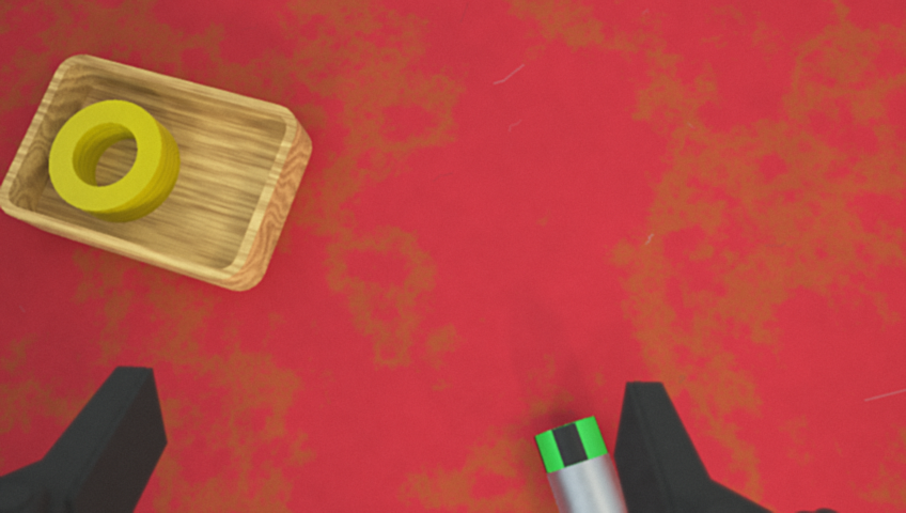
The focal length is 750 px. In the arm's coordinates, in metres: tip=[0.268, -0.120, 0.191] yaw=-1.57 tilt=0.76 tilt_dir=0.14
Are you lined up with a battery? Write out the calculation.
Battery: pixel (580, 468)
Going straight down, the gripper lands at: (475, 436)
Offset right in the picture ≈ 0.043 m
Offset up in the picture ≈ -0.011 m
Picture right, in the arm's axes = (cos(yaw), sin(yaw)) = (cos(-1.57), sin(-1.57)) = (0.001, -1.000)
Picture up, in the arm's axes = (-sin(yaw), cos(yaw)) = (1.000, 0.001)
Move = offset right × picture right + offset up × picture up = 0.043 × (0.001, -1.000) + (-0.011) × (1.000, 0.001) = (-0.011, -0.043) m
New position = tip + move = (0.268, -0.120) + (-0.011, -0.043) = (0.257, -0.163) m
Length of the move = √((-0.011)² + (-0.043)²) = 0.044 m
Lined up (within 0.02 m)? 0.044 ≥ 0.02, so no
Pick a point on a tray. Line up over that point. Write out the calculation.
Tray: pixel (205, 185)
Going straight down, the gripper lands at: (475, 436)
Offset right in the picture ≈ -0.132 m
Offset up in the picture ≈ 0.113 m
Picture right, in the arm's axes = (cos(yaw), sin(yaw)) = (cos(-1.57), sin(-1.57)) = (0.001, -1.000)
Picture up, in the arm's axes = (-sin(yaw), cos(yaw)) = (1.000, 0.001)
Move = offset right × picture right + offset up × picture up = -0.132 × (0.001, -1.000) + 0.113 × (1.000, 0.001) = (0.113, 0.132) m
New position = tip + move = (0.268, -0.120) + (0.113, 0.132) = (0.381, 0.012) m
Length of the move = √(0.113² + 0.132²) = 0.174 m
Lined up before the move (within 0.02 m)? 0.174 ≥ 0.02, so no
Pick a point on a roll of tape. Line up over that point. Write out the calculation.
Roll of tape: pixel (90, 145)
Going straight down, the gripper lands at: (475, 436)
Offset right in the picture ≈ -0.187 m
Offset up in the picture ≈ 0.130 m
Picture right, in the arm's axes = (cos(yaw), sin(yaw)) = (cos(-1.57), sin(-1.57)) = (0.001, -1.000)
Picture up, in the arm's axes = (-sin(yaw), cos(yaw)) = (1.000, 0.001)
Move = offset right × picture right + offset up × picture up = -0.187 × (0.001, -1.000) + 0.130 × (1.000, 0.001) = (0.130, 0.187) m
New position = tip + move = (0.268, -0.120) + (0.130, 0.187) = (0.398, 0.067) m
Length of the move = √(0.130² + 0.187²) = 0.228 m
Lined up before the move (within 0.02 m)? 0.228 ≥ 0.02, so no
